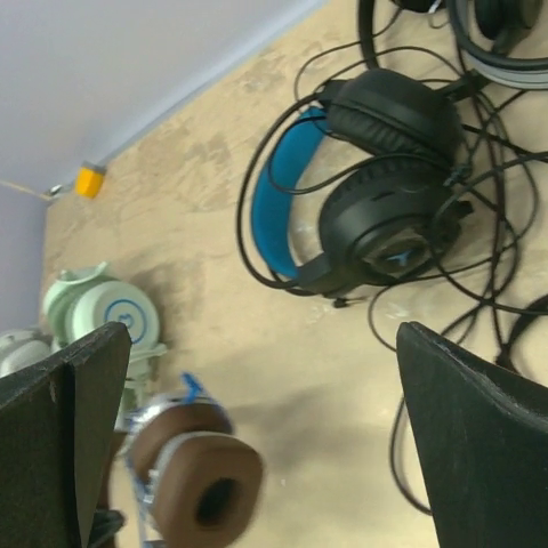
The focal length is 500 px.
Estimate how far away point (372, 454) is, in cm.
38.8
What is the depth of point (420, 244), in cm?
33.8
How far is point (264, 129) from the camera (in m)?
0.543
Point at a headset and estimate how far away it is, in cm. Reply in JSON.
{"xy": [391, 214], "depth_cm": 31.8}
